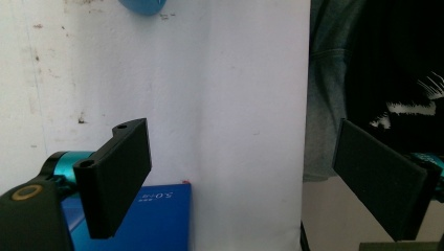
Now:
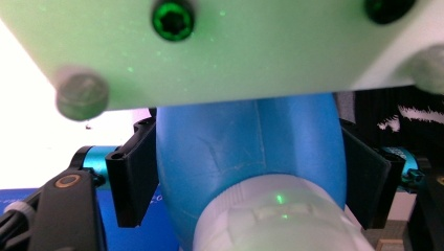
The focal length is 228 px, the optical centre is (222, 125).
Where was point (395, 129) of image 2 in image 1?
[386, 126]
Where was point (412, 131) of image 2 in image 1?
[403, 128]
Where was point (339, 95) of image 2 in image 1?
[330, 95]
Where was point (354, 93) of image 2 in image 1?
[344, 95]
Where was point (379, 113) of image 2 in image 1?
[369, 111]
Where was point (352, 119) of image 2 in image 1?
[344, 120]
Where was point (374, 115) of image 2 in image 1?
[365, 114]
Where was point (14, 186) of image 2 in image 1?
out of view
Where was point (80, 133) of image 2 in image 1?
[70, 129]
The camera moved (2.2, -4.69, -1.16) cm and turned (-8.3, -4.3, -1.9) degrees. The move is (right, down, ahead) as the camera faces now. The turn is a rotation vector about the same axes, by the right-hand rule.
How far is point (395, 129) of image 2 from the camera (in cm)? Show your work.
Match in image 1: (386, 126)
Lens distortion: small
Corrected for the turn = (386, 126) rotated by (8.3, 4.3, 1.9) degrees = (416, 98)
Shift in y = 98 - 129 = -31 px
Pixels from centre = 98 - 125 = -27 px
Depth = (focal length * move down - pixels from centre * move ahead) / shift = (228 * (-4.69) - (-27) * (-1.16)) / (-31) = (-1069.32 - 31.32) / (-31) = -1100.64 / (-31) = 35.5 cm
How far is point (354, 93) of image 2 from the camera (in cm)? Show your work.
Match in image 1: (344, 95)
Lens distortion: small
Corrected for the turn = (344, 95) rotated by (8.3, 4.3, 1.9) degrees = (373, 63)
Shift in y = 63 - 93 = -30 px
Pixels from centre = 63 - 125 = -62 px
Depth = (focal length * move down - pixels from centre * move ahead) / shift = (228 * (-4.69) - (-62) * (-1.16)) / (-30) = (-1069.32 - 71.92) / (-30) = -1141.24 / (-30) = 38.0 cm
